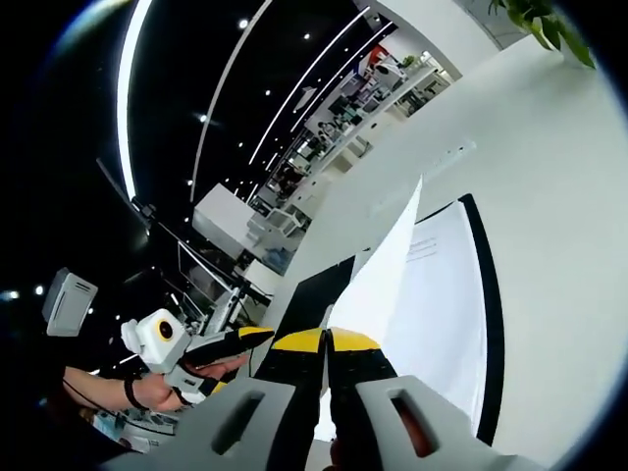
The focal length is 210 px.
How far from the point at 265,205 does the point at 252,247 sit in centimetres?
150.0

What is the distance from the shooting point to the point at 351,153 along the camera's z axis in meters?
3.30

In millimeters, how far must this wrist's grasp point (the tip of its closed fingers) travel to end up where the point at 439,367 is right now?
107

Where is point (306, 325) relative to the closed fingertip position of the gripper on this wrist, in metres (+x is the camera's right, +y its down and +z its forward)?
(-0.035, 0.112, 0.269)

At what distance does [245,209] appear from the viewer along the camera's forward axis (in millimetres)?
4716

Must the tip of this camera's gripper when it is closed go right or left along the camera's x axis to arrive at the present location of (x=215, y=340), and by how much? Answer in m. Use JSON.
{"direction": "left", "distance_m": 0.145}

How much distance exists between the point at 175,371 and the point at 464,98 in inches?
34.77

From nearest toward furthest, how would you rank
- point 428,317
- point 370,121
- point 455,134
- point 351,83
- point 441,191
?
1. point 428,317
2. point 441,191
3. point 455,134
4. point 370,121
5. point 351,83

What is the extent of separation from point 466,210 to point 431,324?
158 mm

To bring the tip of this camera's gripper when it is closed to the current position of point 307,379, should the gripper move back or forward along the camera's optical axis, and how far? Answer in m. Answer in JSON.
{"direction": "back", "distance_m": 0.062}

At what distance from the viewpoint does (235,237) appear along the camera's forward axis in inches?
168.44

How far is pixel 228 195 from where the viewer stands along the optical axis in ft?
15.34

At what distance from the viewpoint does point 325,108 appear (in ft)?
16.73

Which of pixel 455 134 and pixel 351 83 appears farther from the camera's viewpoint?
pixel 351 83

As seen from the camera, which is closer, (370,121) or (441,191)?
(441,191)

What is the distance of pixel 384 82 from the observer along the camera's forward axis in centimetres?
329.7

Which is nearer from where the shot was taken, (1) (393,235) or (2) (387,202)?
(1) (393,235)

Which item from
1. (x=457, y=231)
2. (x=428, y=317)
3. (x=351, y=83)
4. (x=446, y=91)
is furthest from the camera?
(x=351, y=83)

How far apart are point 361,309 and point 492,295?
0.13m

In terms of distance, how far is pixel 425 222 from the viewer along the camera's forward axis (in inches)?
11.06

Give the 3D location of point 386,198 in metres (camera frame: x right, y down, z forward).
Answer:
(0.151, -0.097, 0.467)

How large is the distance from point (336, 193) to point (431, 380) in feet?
2.96

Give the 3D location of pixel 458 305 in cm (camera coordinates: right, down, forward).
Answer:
(13.0, 6.3, 15.8)

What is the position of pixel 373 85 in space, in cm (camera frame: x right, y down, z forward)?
(123.3, -370.4, 386.6)

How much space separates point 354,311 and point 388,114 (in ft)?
7.60

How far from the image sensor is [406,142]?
1.937ft

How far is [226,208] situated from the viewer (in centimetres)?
448.1
